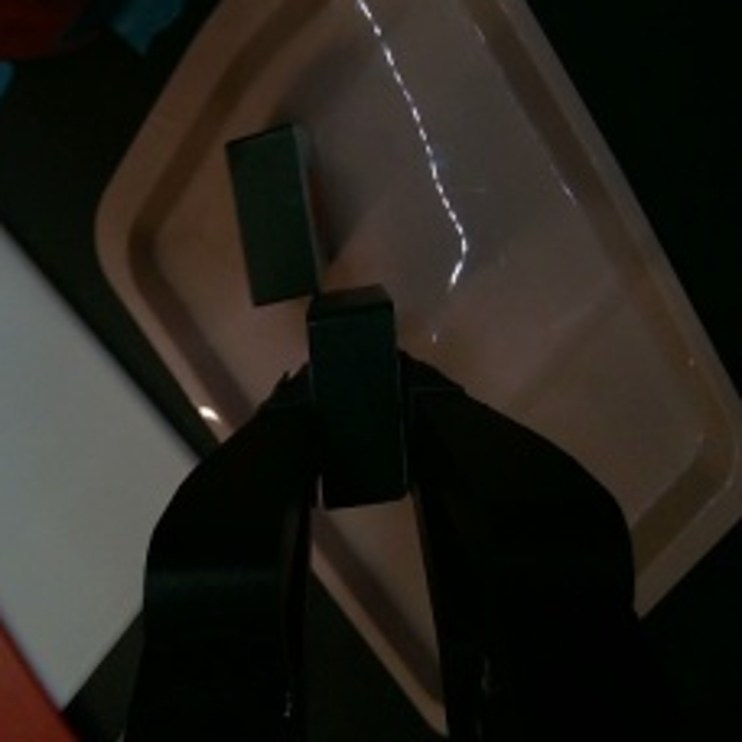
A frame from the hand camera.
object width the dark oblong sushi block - 0.02 m
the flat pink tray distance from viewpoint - 0.18 m
